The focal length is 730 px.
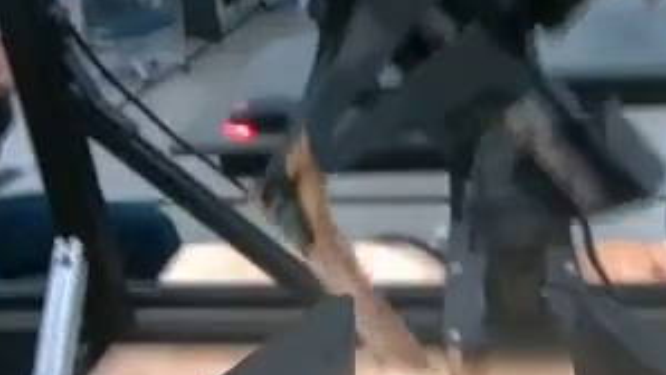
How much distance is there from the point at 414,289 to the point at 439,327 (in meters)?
0.06

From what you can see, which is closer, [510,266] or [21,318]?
[510,266]

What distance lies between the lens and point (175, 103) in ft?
14.10

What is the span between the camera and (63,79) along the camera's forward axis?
1.870 feet

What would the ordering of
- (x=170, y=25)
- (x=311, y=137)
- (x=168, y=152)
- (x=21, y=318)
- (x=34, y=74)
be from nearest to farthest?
(x=311, y=137) < (x=34, y=74) < (x=168, y=152) < (x=21, y=318) < (x=170, y=25)

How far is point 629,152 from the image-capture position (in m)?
0.23

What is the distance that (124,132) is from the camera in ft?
1.91

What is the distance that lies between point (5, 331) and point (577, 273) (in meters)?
0.52

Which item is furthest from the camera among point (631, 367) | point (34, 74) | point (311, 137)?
point (34, 74)

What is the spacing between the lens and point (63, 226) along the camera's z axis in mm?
622

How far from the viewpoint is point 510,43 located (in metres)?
0.23

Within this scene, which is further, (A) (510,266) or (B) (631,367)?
(A) (510,266)

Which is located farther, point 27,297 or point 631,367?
point 27,297

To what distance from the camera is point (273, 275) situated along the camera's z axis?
613 millimetres

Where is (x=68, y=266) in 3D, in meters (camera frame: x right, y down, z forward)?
(-0.218, 0.067, 0.624)

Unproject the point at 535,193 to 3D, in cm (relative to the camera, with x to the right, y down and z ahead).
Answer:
(8.0, 0.2, 27.8)

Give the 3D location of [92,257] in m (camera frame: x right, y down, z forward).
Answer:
(-0.202, 0.060, 0.636)

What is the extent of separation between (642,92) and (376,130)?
717 mm

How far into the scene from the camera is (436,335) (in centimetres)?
61.2

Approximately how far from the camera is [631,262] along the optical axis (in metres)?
0.69

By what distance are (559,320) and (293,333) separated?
550 mm

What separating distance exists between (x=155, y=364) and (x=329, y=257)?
476 mm

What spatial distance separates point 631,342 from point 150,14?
5216 mm
